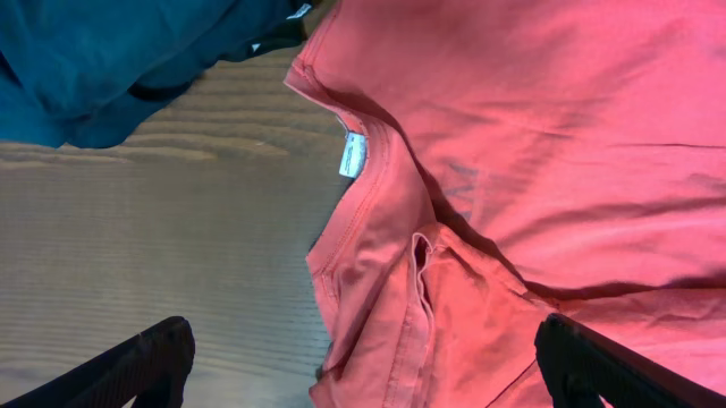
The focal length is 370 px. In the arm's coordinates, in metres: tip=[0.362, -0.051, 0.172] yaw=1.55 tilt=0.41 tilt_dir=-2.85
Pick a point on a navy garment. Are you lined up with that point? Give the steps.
Navy garment: at (104, 57)
Spot straight below the gripper: (396, 234)
Error right in the picture ≈ -0.140 m
Error up in the picture ≈ 0.100 m
Picture right, in the arm's axes = (cos(yaw), sin(yaw)) = (cos(1.55), sin(1.55)) = (0.021, 1.000)
Picture up, in the arm's axes = (-sin(yaw), cos(yaw)) = (-1.000, 0.021)
Move = error right × picture right + error up × picture up = -0.140 × (0.021, 1.000) + 0.100 × (-1.000, 0.021) = (-0.103, -0.138) m
Goal = tip + move = (0.362, -0.051) + (-0.103, -0.138) = (0.259, -0.189) m
Distance to move = √((-0.103)² + (-0.138)²) = 0.172 m
Lined up (within 0.02 m)? 0.172 ≥ 0.02, so no
